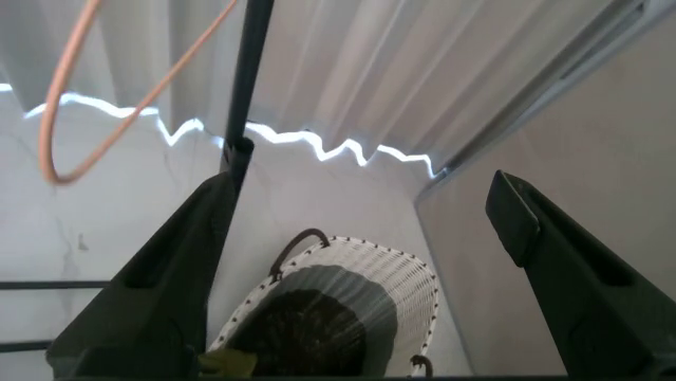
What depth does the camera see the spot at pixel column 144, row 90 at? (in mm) The camera is 1162 millimetres from the spot at pixel column 144, row 90.
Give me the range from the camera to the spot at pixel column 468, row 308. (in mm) About 1232 millimetres from the camera.
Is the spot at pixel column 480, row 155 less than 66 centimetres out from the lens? No.
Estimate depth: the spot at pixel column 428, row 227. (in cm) It's 144.1 centimetres away.
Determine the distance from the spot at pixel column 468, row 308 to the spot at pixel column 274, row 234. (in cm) Somewhere around 75.0 centimetres.
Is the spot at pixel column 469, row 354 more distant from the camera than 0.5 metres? Yes.
